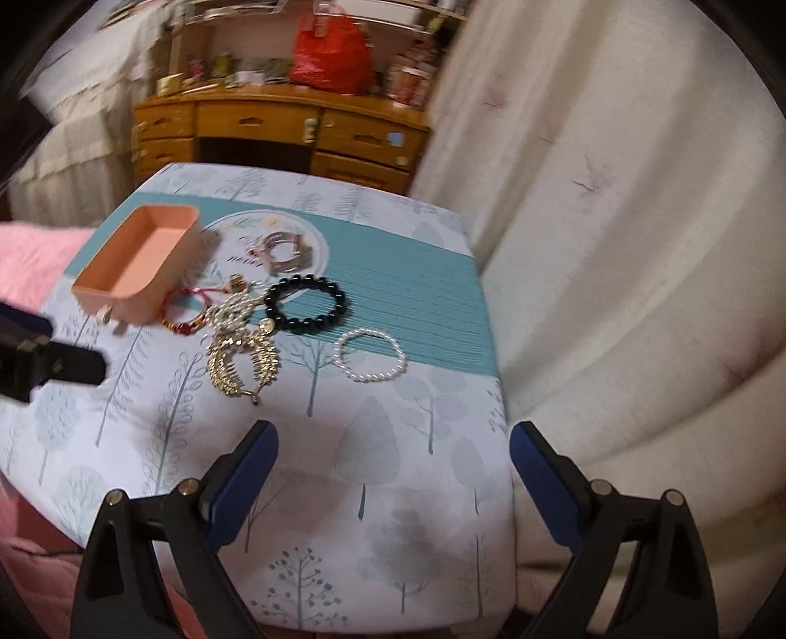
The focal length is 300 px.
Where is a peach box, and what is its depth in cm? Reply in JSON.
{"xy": [151, 249], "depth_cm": 30.6}
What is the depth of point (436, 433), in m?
0.290
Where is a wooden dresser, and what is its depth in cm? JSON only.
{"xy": [364, 140], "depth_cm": 81.7}
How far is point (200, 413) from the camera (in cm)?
22.9
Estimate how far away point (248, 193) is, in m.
0.430
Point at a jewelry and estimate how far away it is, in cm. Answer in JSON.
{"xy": [345, 338], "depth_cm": 32.0}
